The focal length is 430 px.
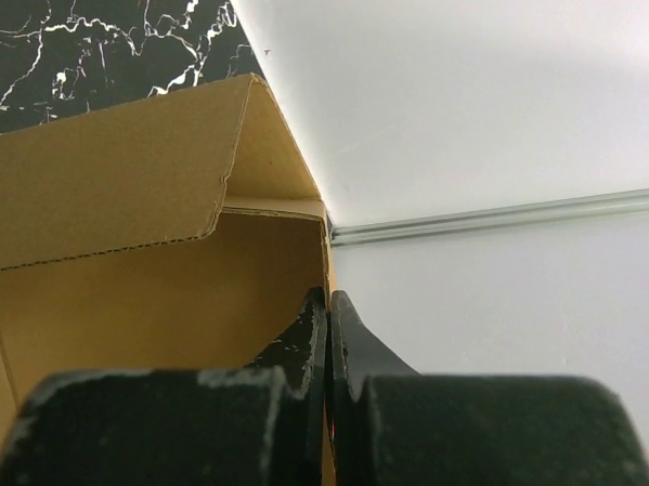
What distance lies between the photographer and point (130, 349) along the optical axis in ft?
0.644

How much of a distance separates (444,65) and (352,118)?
14.8 centimetres

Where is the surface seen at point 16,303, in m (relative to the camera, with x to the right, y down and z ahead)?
(-0.138, 0.027, 0.191)

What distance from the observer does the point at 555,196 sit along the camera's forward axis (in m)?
0.687

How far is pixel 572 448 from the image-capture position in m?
0.030

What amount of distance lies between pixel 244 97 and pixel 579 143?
2.089 feet

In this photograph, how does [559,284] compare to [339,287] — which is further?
[339,287]

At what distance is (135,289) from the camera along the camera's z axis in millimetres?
195

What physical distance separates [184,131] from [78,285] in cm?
12.6

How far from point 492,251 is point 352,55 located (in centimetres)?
37.9

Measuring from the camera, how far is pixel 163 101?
12.3cm

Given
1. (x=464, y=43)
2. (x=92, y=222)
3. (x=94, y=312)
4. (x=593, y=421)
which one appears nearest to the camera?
(x=593, y=421)

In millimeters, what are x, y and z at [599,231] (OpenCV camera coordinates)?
(430, -19, 650)

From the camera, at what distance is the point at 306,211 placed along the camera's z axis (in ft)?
0.486

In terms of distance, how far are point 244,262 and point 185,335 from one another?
1.78 inches

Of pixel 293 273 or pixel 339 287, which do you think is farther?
pixel 339 287

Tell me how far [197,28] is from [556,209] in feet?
1.943

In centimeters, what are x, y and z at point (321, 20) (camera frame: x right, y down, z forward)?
(-0.4, -27.8, 52.5)

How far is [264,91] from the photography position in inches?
4.75

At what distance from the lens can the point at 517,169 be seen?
65.6 cm

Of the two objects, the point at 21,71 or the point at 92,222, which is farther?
the point at 21,71

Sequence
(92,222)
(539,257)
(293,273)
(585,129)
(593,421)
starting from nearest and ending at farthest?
(593,421)
(92,222)
(293,273)
(585,129)
(539,257)

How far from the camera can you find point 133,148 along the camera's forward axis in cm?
11.2
